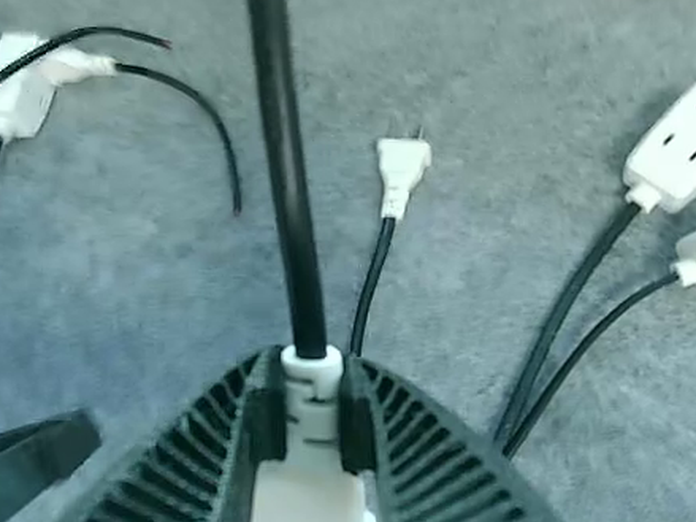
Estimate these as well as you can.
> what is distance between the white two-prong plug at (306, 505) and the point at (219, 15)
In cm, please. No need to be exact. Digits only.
36
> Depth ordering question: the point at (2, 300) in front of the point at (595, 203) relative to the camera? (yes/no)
no
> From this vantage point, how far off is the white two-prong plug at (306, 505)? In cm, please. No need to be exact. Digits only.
14
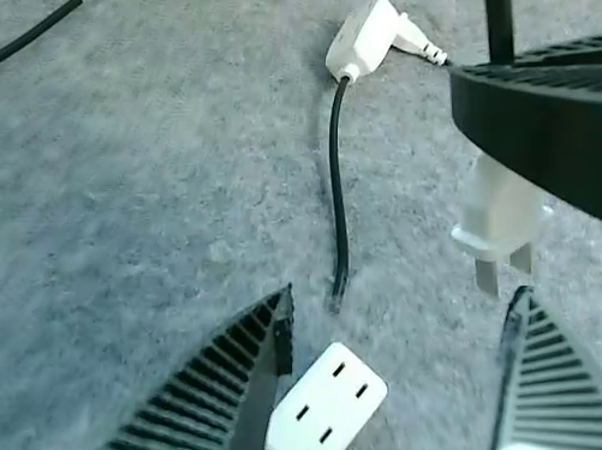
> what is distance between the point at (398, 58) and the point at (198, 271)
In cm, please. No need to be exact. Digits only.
18
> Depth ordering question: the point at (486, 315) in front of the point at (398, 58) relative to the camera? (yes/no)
yes
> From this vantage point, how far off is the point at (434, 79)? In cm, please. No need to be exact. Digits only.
32
